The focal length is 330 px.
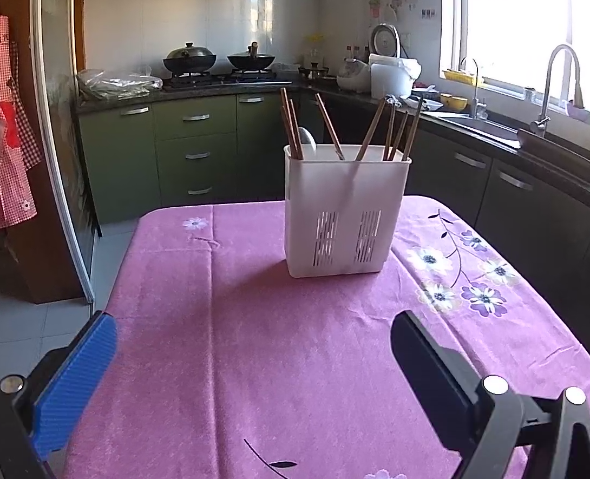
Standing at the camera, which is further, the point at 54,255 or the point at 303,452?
the point at 54,255

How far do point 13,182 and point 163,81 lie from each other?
1.26m

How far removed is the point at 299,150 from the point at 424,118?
982 mm

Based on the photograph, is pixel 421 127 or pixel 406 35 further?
pixel 406 35

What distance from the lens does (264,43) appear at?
2.10m

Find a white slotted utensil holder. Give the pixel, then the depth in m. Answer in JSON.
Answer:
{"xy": [346, 215], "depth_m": 0.384}

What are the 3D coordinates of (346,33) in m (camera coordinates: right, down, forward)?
(0.402, -1.417, 1.981)

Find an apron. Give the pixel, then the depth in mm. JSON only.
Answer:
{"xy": [0, 150], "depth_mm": 754}

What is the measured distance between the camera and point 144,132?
157.5 cm

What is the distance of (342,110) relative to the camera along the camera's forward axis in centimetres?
154.3

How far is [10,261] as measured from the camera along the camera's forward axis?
4.629 feet

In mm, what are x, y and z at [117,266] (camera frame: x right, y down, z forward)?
(-908, 147, 1542)

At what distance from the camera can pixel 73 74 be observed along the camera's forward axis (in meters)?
1.37

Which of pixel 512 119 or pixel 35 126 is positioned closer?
pixel 35 126

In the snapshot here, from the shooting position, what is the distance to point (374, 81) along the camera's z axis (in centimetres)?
143.6

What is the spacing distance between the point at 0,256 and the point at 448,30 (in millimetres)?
2944

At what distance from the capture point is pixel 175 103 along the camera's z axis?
5.170ft

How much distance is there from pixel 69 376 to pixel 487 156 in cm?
110.7

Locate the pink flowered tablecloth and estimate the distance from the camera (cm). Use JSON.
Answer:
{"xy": [257, 355], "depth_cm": 31.7}

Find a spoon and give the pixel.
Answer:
(307, 140)

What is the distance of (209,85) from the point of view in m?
1.68
